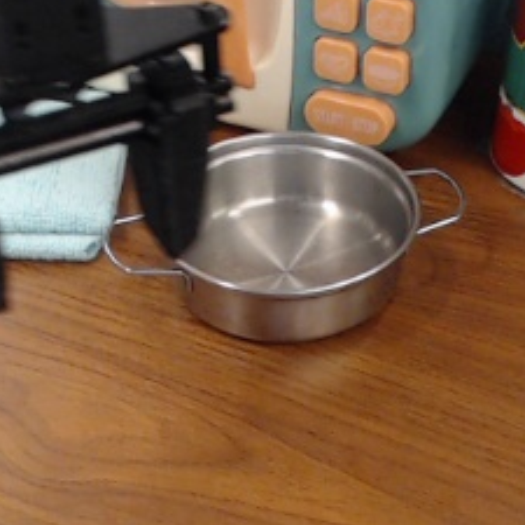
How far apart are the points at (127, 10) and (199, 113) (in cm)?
3.4
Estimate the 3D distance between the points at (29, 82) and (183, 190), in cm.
5.9
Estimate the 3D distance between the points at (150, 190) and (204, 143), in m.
0.030
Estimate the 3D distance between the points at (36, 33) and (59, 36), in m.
0.006
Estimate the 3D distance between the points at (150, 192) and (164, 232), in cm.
1.2
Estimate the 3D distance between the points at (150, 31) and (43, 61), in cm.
3.6
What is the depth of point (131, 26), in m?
0.378
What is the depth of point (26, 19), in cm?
34.5
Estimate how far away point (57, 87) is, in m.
0.359
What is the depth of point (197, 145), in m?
0.390
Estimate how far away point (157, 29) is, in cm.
37.7
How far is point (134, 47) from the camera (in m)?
0.371
